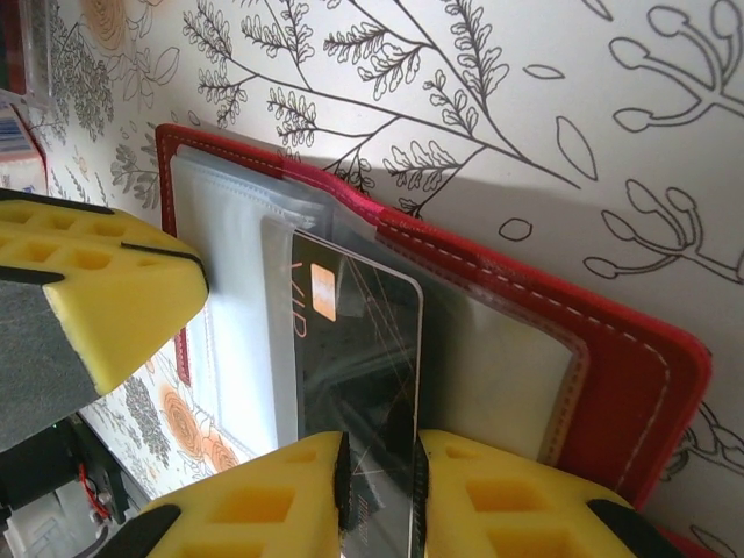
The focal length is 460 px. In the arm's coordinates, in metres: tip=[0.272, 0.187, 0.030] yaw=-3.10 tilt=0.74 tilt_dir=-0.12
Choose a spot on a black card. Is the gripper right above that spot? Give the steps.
Black card: at (360, 337)
Spot straight below the gripper: (392, 443)
Offset right in the picture ≈ -0.008 m
Offset up in the picture ≈ 0.022 m
Picture right, in the arm's axes = (cos(yaw), sin(yaw)) = (cos(-3.10), sin(-3.10)) = (-0.999, -0.042)
Picture up, in the arm's axes = (-sin(yaw), cos(yaw)) = (0.042, -0.999)
Move = offset right × picture right + offset up × picture up = -0.008 × (-0.999, -0.042) + 0.022 × (0.042, -0.999) = (0.009, -0.022) m
Target = tip + move = (0.272, 0.187) + (0.009, -0.022) = (0.281, 0.165) m
Length of the move = √(0.009² + (-0.022)²) = 0.024 m
Lined up (within 0.02 m)? 0.024 ≥ 0.02, so no
